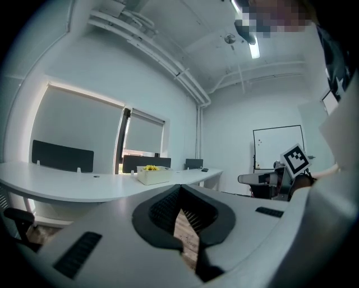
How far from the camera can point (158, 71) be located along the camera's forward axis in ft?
4.855

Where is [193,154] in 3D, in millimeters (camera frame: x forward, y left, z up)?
(2241, -367, -289)

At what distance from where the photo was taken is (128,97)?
1058 millimetres

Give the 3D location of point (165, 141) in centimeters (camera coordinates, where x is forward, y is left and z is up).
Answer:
(164.3, 28.1, 5.3)

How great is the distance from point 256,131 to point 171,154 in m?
1.998

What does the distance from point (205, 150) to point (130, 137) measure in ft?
6.594

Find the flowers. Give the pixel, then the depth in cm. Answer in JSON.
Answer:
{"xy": [150, 167], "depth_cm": 83.2}

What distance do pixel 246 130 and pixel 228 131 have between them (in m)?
0.466

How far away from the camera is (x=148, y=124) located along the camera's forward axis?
148.3 cm

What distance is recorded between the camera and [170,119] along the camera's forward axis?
1.663m

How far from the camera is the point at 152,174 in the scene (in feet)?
2.458

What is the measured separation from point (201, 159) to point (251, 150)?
1.349 meters

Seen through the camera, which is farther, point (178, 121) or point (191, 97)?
point (191, 97)

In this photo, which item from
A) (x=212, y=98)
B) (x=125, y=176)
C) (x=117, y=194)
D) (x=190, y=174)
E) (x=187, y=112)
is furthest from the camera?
(x=212, y=98)

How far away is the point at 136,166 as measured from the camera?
1034 mm

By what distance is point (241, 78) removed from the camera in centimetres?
158.1

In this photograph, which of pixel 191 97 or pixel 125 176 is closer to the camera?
pixel 125 176

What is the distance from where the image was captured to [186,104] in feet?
7.039
